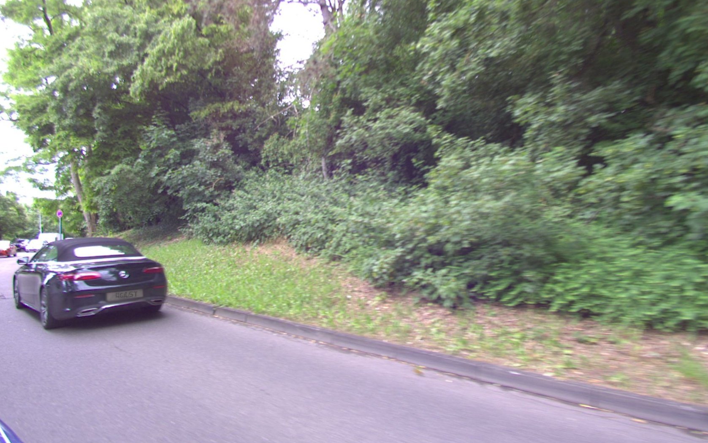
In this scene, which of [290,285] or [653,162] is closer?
[653,162]

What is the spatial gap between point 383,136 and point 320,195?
6.67ft

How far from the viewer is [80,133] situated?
16.6 meters

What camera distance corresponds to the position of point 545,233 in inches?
220

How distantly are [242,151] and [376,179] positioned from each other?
9279 millimetres

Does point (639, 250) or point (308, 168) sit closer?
point (639, 250)

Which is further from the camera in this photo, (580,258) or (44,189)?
(44,189)

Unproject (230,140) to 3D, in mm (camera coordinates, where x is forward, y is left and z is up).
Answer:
(16891, 5023, 3200)

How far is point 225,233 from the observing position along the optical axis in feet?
42.2

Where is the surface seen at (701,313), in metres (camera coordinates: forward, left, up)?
(4.20, -3.36, -0.87)

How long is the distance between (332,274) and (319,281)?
305mm

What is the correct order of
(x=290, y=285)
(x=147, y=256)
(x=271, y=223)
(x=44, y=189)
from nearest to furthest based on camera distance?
(x=147, y=256) < (x=290, y=285) < (x=271, y=223) < (x=44, y=189)

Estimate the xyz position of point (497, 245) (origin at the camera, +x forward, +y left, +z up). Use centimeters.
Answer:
(599, -200, -33)

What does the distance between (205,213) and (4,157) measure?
23.2 metres

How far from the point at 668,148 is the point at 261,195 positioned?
9.93m

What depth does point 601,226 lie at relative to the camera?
599 centimetres

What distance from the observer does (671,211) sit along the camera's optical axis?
5053mm

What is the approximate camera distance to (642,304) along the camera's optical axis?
451 centimetres

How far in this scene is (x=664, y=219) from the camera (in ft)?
16.4

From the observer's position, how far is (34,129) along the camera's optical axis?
18027mm

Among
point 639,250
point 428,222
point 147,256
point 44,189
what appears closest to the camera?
point 639,250

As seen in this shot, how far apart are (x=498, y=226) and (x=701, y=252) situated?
219 cm

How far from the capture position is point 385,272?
631 centimetres
